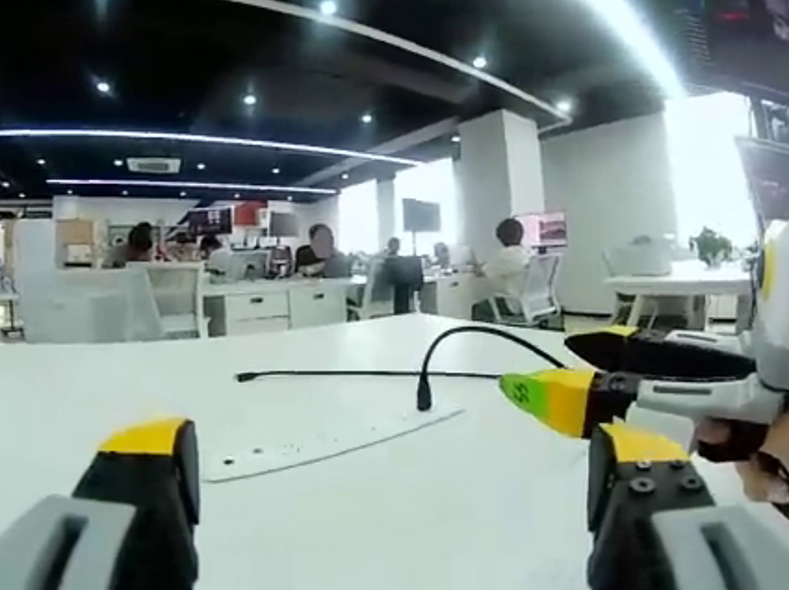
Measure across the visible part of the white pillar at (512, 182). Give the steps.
Physical size ≈ 105.3 cm
Edges: (459, 188), (543, 180)
Size in the image = √((543 − 459)² + (188 − 180)²) = 84 px
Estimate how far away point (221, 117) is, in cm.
450.1
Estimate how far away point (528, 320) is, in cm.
296.5
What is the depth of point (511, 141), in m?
4.303
